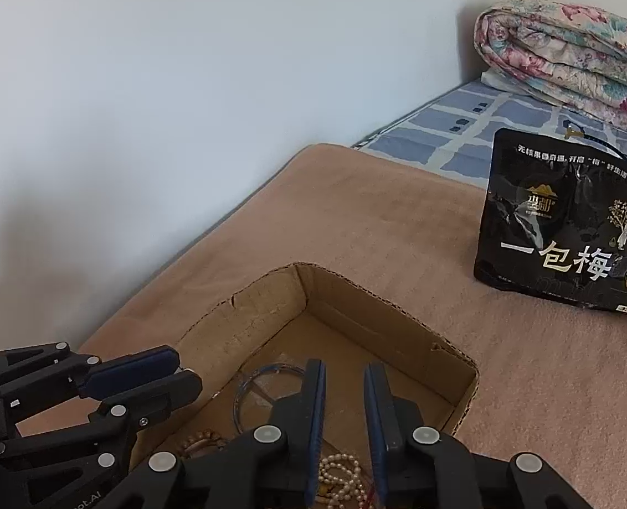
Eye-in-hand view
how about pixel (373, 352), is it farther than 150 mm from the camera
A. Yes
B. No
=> A.
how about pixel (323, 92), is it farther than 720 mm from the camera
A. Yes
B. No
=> B.
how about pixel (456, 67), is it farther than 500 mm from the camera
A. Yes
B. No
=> A.
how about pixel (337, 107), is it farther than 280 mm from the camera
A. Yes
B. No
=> A.
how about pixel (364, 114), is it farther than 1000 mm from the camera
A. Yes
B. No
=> B.
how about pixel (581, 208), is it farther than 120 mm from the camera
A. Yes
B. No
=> A.
